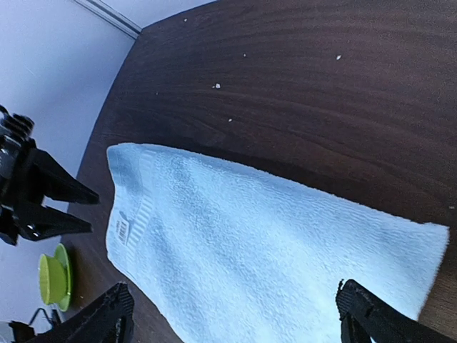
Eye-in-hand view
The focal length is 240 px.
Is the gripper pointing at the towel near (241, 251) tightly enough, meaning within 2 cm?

no

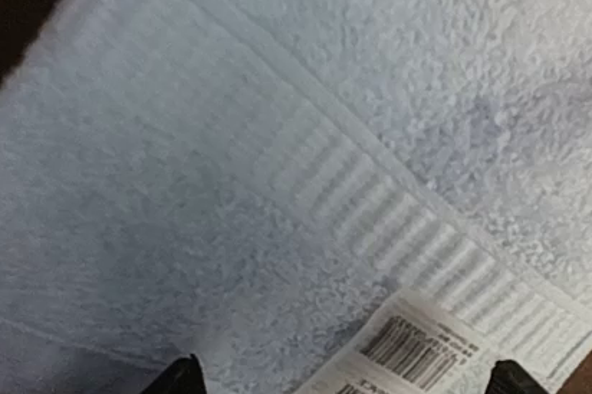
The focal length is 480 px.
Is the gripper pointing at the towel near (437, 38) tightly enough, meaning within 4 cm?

no

